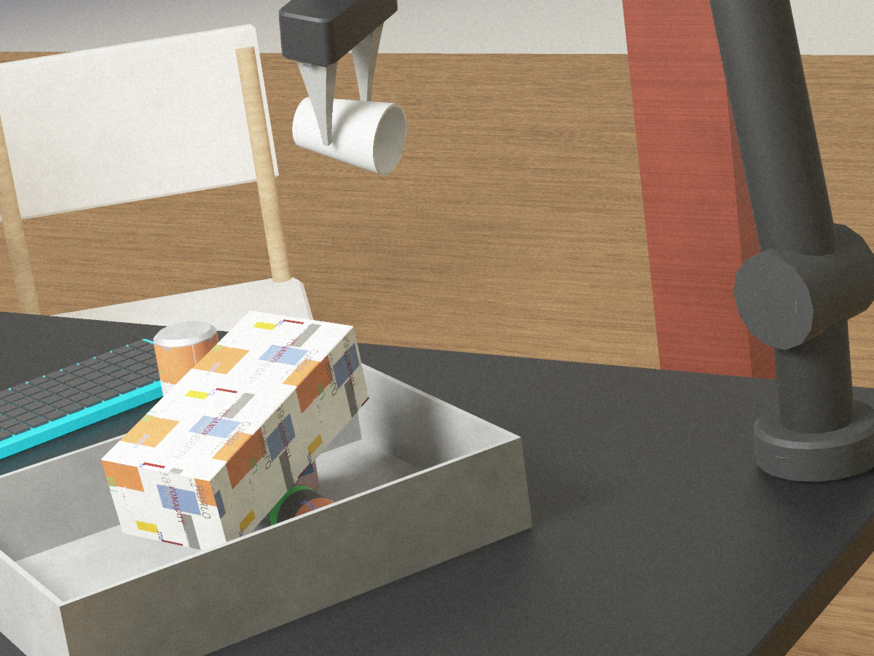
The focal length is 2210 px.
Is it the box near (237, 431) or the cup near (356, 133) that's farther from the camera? In terms of distance to the camera, between the box near (237, 431) and the cup near (356, 133) the larger belongs to the cup.
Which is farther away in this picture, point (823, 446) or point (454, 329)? In this photo, of point (823, 446) and point (454, 329), the more distant one is point (454, 329).
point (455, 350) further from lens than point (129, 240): No
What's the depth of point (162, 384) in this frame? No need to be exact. Point (162, 384) has a depth from the camera of 6ft.
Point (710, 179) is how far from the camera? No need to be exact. As far as I can tell, point (710, 179) is 9ft from the camera.
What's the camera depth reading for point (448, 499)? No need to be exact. Measured from the camera, point (448, 499) is 5ft away.
